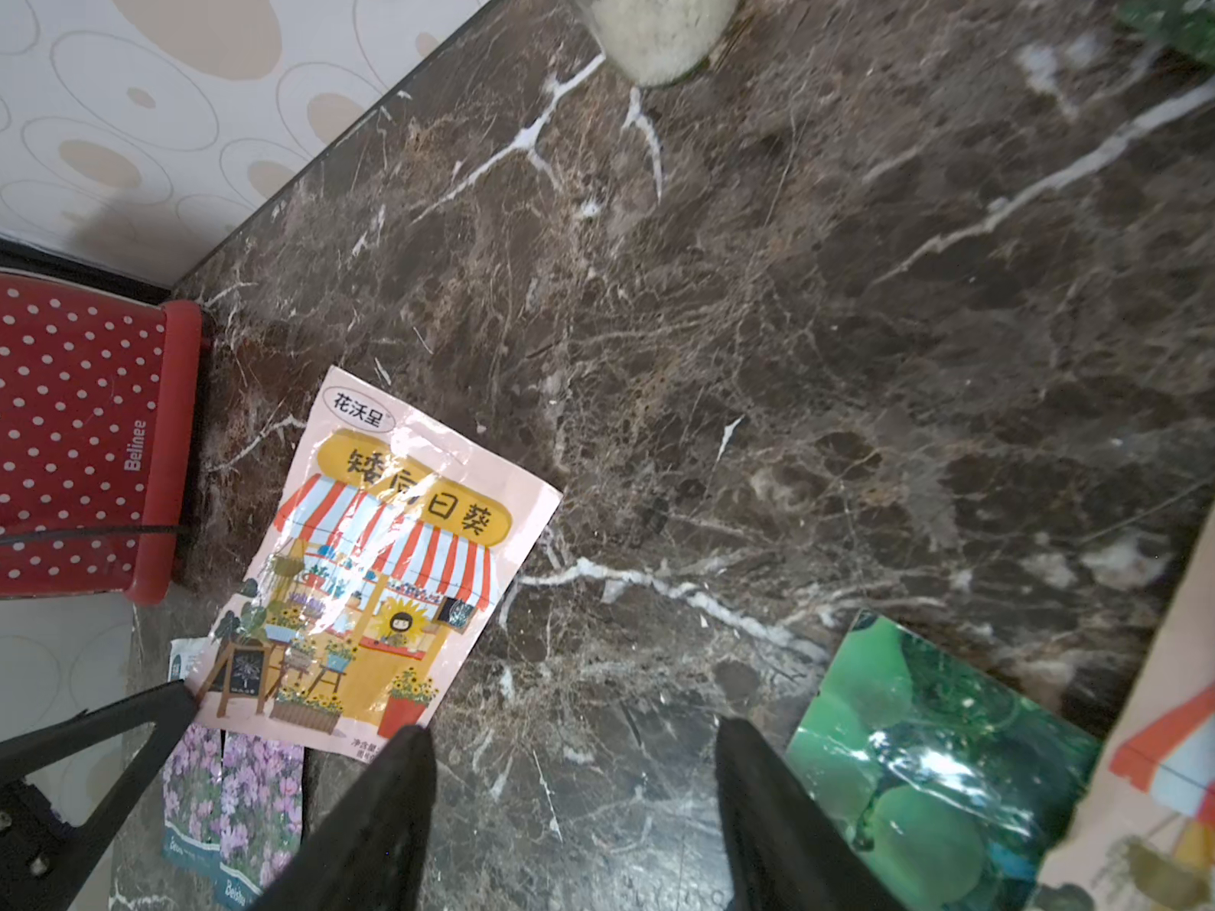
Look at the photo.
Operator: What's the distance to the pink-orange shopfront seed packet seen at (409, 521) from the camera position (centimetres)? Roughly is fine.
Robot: The pink-orange shopfront seed packet seen at (409, 521) sits about 23 cm away.
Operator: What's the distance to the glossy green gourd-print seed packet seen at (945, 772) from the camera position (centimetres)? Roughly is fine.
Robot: The glossy green gourd-print seed packet seen at (945, 772) sits about 15 cm away.
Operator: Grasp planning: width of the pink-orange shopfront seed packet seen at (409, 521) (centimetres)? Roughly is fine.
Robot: My estimate is 11 cm.
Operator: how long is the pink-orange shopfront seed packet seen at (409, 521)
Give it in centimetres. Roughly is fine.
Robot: It measures roughly 17 cm.
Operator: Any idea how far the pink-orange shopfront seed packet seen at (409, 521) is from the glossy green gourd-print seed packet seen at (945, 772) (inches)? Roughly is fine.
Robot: Around 8 in, point to point.
